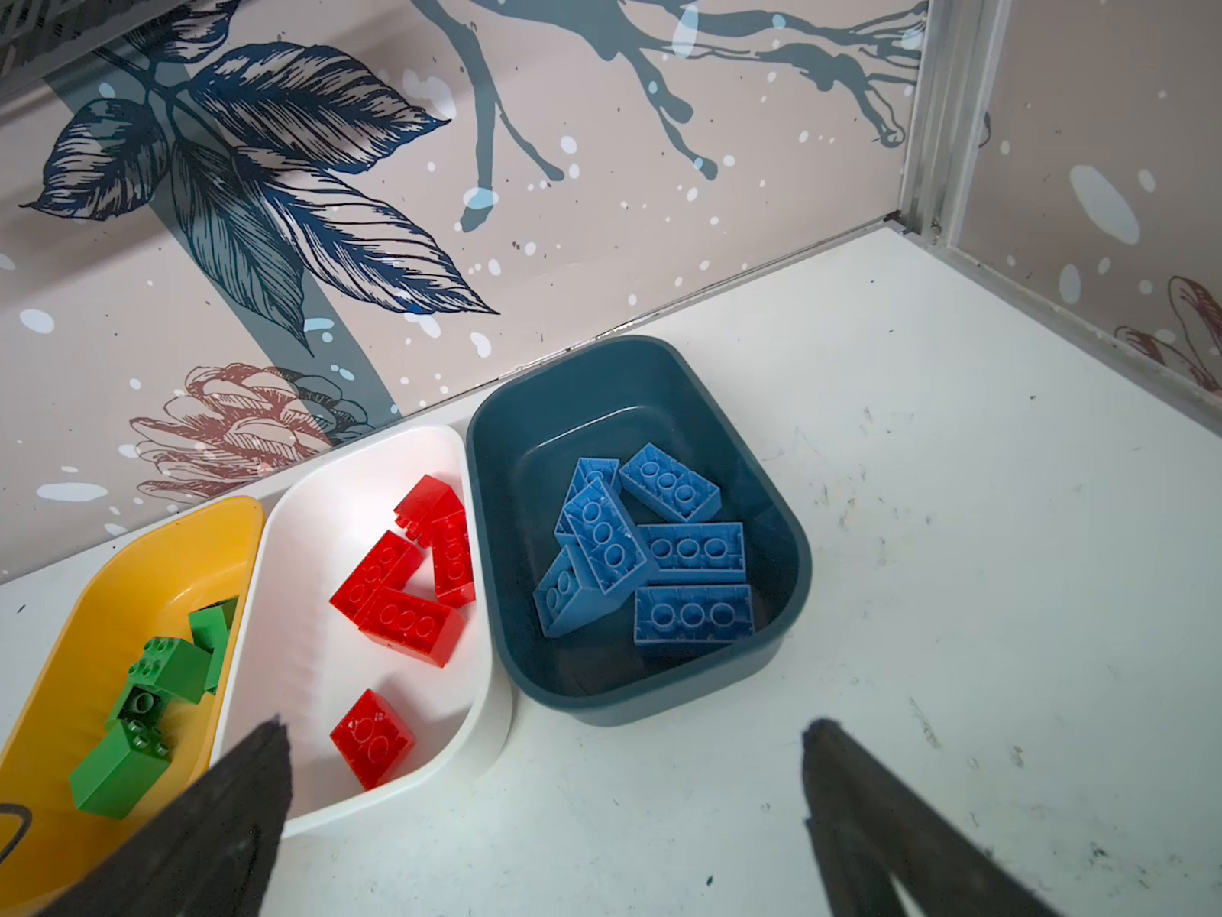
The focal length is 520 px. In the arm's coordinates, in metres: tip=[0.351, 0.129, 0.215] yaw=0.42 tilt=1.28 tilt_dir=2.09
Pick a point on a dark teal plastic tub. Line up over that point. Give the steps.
Dark teal plastic tub: at (622, 396)
Where the gripper would land: (694, 899)
Error right in the image ~ 0.009 m, after correcting for the viewing angle (in raw pixels, the point is left of the landing spot)
Error up in the image ~ 0.297 m
Image right, in the arm's axes = (cos(yaw), sin(yaw)) = (cos(0.42), sin(0.42)) = (0.913, 0.408)
Image up, in the arm's axes = (-sin(yaw), cos(yaw)) = (-0.408, 0.913)
Move = error right * image right + error up * image up = 0.009 * (0.913, 0.408) + 0.297 * (-0.408, 0.913) = (-0.113, 0.275) m
New position = tip + move = (0.351, 0.129) + (-0.113, 0.275) = (0.238, 0.404) m
Distance to move = sqrt((-0.113)**2 + 0.275**2) = 0.297 m
Lined up to begin with (within 0.02 m)? 0.297 >= 0.02, so no
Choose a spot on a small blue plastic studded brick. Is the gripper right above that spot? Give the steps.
Small blue plastic studded brick: at (689, 619)
Where the gripper would land: (694, 899)
Error right in the image ~ 0.024 m
Error up in the image ~ 0.114 m
Image right, in the arm's axes = (cos(yaw), sin(yaw)) = (cos(0.42), sin(0.42)) = (0.913, 0.408)
Image up, in the arm's axes = (-sin(yaw), cos(yaw)) = (-0.408, 0.913)
Move = error right * image right + error up * image up = 0.024 * (0.913, 0.408) + 0.114 * (-0.408, 0.913) = (-0.025, 0.114) m
New position = tip + move = (0.351, 0.129) + (-0.025, 0.114) = (0.326, 0.243) m
Distance to move = sqrt((-0.025)**2 + 0.114**2) = 0.117 m
Lined up (within 0.02 m)? 0.117 >= 0.02, so no
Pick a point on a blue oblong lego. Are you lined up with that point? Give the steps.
Blue oblong lego: at (699, 549)
Where the gripper would land: (694, 899)
Error right in the image ~ 0.038 m
Error up in the image ~ 0.156 m
Image right, in the arm's axes = (cos(yaw), sin(yaw)) = (cos(0.42), sin(0.42)) = (0.913, 0.408)
Image up, in the arm's axes = (-sin(yaw), cos(yaw)) = (-0.408, 0.913)
Move = error right * image right + error up * image up = 0.038 * (0.913, 0.408) + 0.156 * (-0.408, 0.913) = (-0.029, 0.158) m
New position = tip + move = (0.351, 0.129) + (-0.029, 0.158) = (0.322, 0.287) m
Distance to move = sqrt((-0.029)**2 + 0.158**2) = 0.161 m
Lined up (within 0.02 m)? 0.161 >= 0.02, so no
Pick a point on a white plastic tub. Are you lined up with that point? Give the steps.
White plastic tub: at (307, 663)
Where the gripper would land: (694, 899)
Error right in the image ~ -0.240 m
Error up in the image ~ 0.130 m
Image right, in the arm's axes = (cos(yaw), sin(yaw)) = (cos(0.42), sin(0.42)) = (0.913, 0.408)
Image up, in the arm's axes = (-sin(yaw), cos(yaw)) = (-0.408, 0.913)
Move = error right * image right + error up * image up = -0.240 * (0.913, 0.408) + 0.130 * (-0.408, 0.913) = (-0.272, 0.021) m
New position = tip + move = (0.351, 0.129) + (-0.272, 0.021) = (0.079, 0.150) m
Distance to move = sqrt((-0.272)**2 + 0.021**2) = 0.273 m
Lined up (within 0.02 m)? 0.273 >= 0.02, so no
